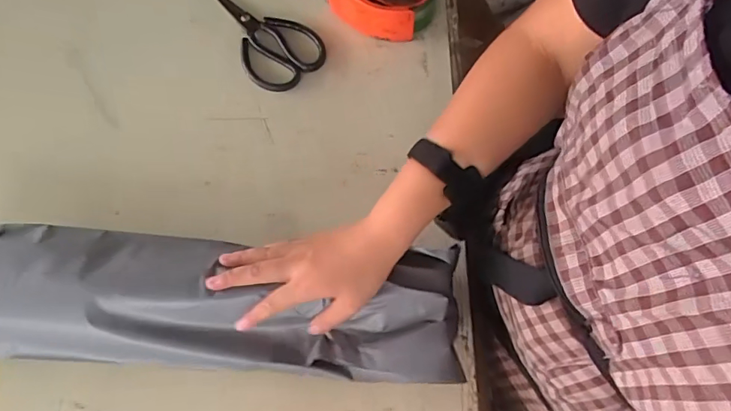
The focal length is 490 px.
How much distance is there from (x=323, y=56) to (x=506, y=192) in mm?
286

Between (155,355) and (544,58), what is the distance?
433 mm

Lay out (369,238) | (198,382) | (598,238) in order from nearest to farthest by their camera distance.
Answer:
(598,238) → (369,238) → (198,382)

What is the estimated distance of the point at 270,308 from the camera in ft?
1.445

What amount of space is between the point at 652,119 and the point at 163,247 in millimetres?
438

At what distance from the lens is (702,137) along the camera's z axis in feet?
0.708

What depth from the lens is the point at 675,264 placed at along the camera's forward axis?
0.802ft

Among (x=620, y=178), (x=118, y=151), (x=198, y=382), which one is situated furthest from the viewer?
(x=118, y=151)

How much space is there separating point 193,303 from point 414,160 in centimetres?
24.5

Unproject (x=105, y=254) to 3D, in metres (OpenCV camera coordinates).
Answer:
(-0.256, 0.047, 0.478)

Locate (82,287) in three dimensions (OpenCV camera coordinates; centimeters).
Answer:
(-26.7, 7.7, 46.1)

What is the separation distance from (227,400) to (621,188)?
39.7 centimetres

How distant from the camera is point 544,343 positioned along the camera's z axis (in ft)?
1.309

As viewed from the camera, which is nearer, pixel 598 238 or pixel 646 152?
pixel 646 152

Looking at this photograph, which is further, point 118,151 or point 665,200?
point 118,151

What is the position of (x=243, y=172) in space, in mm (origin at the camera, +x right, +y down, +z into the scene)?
(-144, -40, 571)

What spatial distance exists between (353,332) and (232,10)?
466mm

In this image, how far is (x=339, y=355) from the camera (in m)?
0.453

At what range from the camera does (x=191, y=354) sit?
18.26 inches

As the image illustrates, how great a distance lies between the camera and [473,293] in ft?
1.649

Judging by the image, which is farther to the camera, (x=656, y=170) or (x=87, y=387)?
(x=87, y=387)

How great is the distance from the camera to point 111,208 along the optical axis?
55.8cm

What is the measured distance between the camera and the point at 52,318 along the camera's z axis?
0.464 m
